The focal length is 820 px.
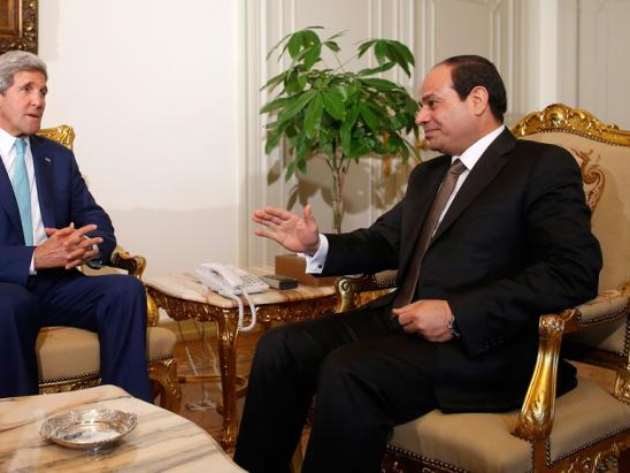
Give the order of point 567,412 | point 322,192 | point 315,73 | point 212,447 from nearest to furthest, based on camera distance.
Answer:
point 212,447
point 567,412
point 315,73
point 322,192

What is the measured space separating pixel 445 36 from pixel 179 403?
3687 mm

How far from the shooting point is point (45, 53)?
3.79 meters

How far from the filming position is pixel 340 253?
2.40 m

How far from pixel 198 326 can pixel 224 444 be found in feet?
5.53

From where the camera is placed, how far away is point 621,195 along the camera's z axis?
7.61ft

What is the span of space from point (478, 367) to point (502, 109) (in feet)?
2.60

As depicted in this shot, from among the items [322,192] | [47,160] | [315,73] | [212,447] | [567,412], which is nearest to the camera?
[212,447]

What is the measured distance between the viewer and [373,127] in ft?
12.1

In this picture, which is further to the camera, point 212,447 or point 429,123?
point 429,123

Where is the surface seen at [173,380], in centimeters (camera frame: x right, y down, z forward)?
(-47, 48, 271)

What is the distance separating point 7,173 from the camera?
2826 mm

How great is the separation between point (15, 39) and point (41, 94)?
0.87m

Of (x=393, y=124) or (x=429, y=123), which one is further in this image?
(x=393, y=124)

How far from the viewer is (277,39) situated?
459 centimetres

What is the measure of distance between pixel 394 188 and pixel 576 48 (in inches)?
77.5

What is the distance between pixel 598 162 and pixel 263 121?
8.03ft

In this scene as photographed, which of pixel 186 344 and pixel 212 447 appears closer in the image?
pixel 212 447

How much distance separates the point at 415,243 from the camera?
7.71 ft

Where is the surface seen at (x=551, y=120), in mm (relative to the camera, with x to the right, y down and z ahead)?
(736, -362, 2597)

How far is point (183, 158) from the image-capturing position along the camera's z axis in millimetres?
4318

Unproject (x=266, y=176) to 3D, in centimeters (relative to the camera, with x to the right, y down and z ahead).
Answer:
(-27, -33, 458)

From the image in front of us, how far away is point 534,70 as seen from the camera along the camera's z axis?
6.33 meters
